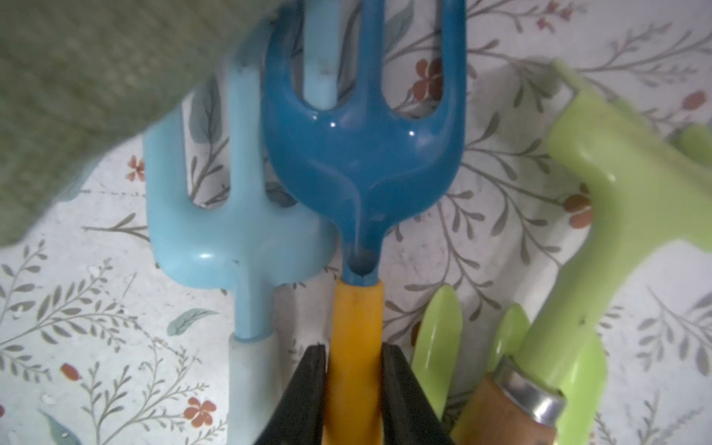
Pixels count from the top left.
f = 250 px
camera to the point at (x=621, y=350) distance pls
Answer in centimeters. Looks like 10 centimeters.
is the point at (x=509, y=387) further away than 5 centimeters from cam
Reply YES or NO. YES
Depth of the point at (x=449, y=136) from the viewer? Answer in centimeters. Estimated at 9 centimeters.
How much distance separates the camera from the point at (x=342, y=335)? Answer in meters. Maybe 0.09 meters.
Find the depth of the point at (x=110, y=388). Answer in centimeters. Close to 11 centimeters.
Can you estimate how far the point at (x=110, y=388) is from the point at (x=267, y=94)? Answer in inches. Looks like 6 inches.
